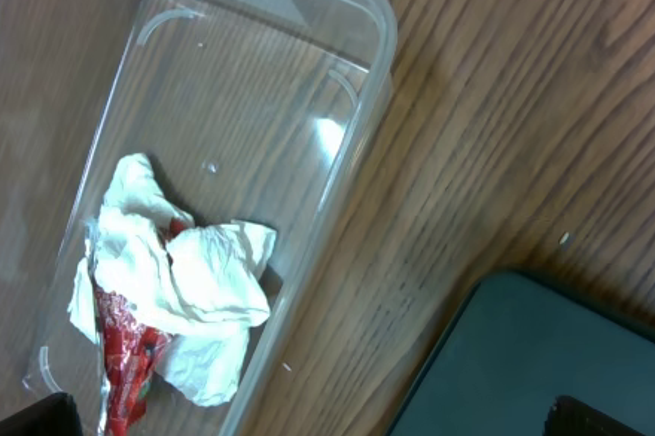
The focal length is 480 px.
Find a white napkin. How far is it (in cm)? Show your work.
Pixel: (197, 298)
Endpoints: (96, 236), (250, 326)
Span in pixels = sqrt((250 - 96)^2 + (326 - 236)^2) = 178 px
Actual span: about 10.0 cm
Distance = focal length * actual span / span in pixels = 480 * 10.0 / 178 = 27.0 cm
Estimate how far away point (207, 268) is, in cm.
25.7
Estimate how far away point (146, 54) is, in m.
0.289
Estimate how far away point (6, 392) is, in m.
0.341
